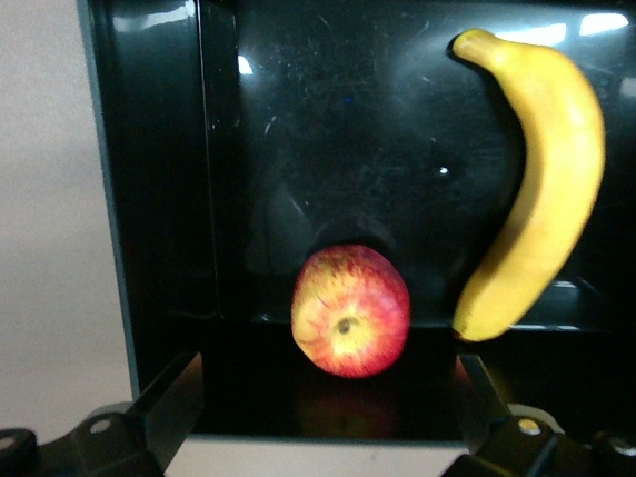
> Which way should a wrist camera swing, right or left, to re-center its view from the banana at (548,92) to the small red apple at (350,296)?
left
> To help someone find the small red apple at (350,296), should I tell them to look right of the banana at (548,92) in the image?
no
